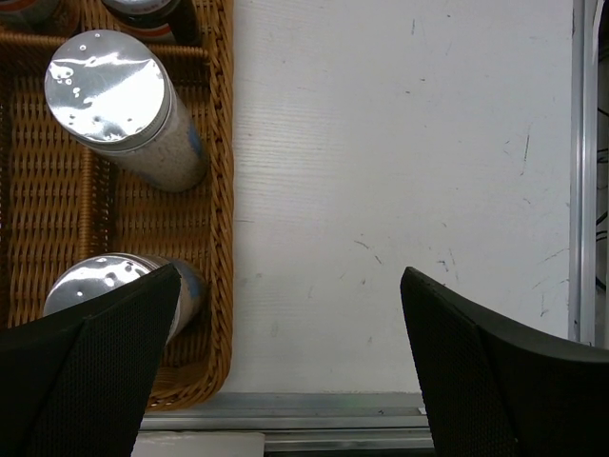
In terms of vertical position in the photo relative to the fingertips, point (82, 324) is further down.
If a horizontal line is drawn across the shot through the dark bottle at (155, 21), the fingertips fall below it.
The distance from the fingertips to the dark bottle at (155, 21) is 22.1 centimetres.
